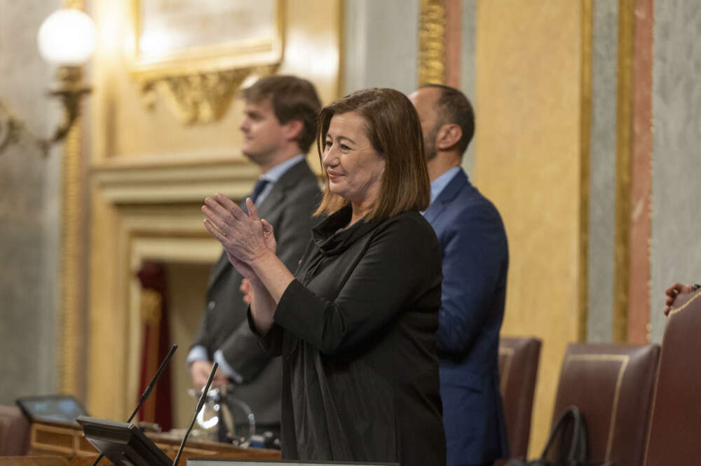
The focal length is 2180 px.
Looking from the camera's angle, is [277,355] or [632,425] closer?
[277,355]

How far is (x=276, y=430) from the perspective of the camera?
6.08m

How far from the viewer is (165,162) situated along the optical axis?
10672mm

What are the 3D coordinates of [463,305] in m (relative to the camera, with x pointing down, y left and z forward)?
(0.17, -0.26, 5.02)

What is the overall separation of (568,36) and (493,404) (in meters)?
2.54

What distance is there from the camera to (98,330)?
38.4 ft

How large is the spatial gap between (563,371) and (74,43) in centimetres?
512

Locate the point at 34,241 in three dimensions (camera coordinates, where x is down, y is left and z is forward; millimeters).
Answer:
(47, 1773, 12227)

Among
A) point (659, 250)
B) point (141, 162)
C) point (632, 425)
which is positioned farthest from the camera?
point (141, 162)

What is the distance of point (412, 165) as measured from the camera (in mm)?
3930

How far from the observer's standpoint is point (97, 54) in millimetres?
11648

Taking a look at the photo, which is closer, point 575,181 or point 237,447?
point 237,447

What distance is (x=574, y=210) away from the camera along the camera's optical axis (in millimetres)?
7328

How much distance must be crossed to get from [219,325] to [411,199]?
2.57 m

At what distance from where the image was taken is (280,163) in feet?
21.0

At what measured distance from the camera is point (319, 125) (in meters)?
4.15

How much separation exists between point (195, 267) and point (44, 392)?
4.01 feet

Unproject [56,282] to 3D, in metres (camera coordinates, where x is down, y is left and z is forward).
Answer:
(0.27, 1.63, 12.05)

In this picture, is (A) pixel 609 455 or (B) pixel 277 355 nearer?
(B) pixel 277 355

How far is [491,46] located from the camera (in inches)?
314

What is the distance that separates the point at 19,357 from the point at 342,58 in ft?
13.0

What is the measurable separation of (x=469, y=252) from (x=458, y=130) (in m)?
0.50

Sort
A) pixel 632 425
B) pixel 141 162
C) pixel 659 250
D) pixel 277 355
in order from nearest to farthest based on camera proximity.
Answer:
pixel 277 355
pixel 632 425
pixel 659 250
pixel 141 162
